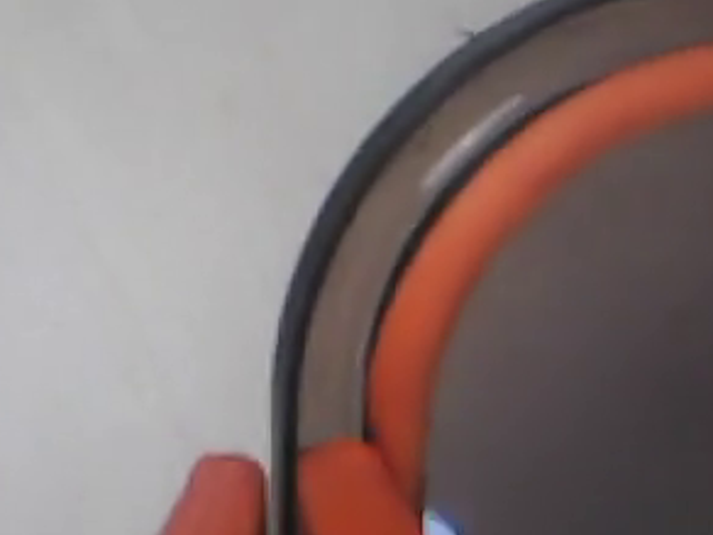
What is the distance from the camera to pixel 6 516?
0.697 feet

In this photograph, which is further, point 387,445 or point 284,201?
point 284,201

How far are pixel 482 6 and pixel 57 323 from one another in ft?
0.288

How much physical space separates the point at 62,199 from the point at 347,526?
0.373 ft

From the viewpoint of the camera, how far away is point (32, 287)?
0.201m

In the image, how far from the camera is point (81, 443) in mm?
208

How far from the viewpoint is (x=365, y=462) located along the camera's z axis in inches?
4.37

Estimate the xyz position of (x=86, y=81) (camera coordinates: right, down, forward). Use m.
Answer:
(-0.044, -0.030, 0.191)

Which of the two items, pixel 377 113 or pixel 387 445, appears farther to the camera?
pixel 377 113

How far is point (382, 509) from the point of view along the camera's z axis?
0.102m

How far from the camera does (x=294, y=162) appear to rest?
0.194 meters

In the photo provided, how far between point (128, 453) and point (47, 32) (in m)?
0.073

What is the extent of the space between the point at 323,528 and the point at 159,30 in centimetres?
11.2

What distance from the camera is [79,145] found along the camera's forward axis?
0.636 ft

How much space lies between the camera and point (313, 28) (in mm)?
189

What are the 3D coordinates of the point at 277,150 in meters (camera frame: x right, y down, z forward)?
(-0.013, -0.019, 0.194)
